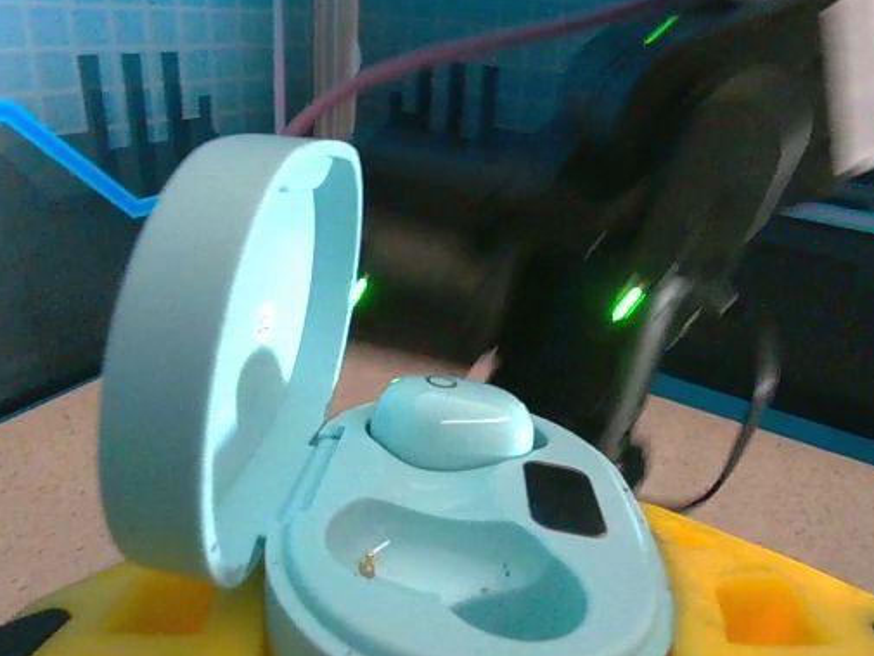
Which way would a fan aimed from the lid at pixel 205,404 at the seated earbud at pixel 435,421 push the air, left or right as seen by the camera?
right
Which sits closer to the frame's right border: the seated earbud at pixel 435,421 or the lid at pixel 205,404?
the seated earbud
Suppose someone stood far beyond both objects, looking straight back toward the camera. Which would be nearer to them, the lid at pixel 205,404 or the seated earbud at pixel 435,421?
the seated earbud
